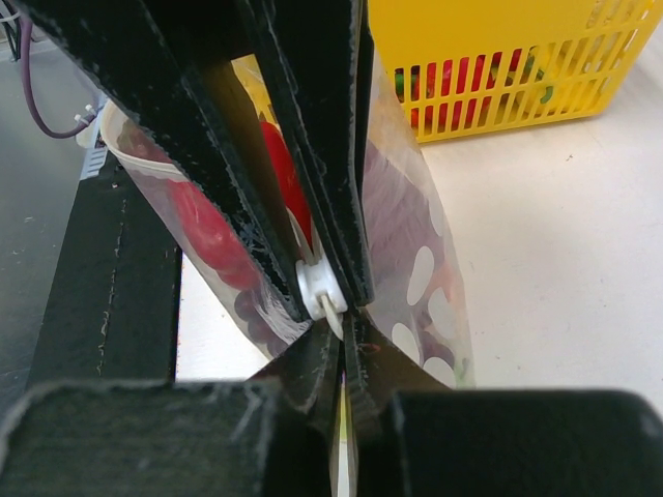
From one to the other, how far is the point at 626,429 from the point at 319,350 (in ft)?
0.23

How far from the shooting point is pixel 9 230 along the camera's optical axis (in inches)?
20.21

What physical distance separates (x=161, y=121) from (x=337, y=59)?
0.113ft

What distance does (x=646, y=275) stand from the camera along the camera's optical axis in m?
0.36

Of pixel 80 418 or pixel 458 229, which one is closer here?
pixel 80 418

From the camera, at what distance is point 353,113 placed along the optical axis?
0.281 ft

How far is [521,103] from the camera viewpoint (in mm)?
438

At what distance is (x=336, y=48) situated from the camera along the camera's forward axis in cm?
7.7

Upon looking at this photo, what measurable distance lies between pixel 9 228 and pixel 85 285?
150 mm

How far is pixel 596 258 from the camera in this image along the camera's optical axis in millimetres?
378

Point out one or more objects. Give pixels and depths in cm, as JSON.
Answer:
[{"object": "slider", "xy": [318, 285], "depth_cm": 11.6}]

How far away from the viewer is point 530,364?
1.099 feet

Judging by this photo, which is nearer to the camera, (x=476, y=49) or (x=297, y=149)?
(x=297, y=149)

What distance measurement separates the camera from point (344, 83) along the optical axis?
8.2cm

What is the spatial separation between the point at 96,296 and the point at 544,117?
19.17 inches

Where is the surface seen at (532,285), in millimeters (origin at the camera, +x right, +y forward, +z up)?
(172, 373, -31)

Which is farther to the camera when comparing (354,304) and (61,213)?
(61,213)

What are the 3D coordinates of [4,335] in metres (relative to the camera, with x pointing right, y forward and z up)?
(-0.308, 0.429, -0.083)
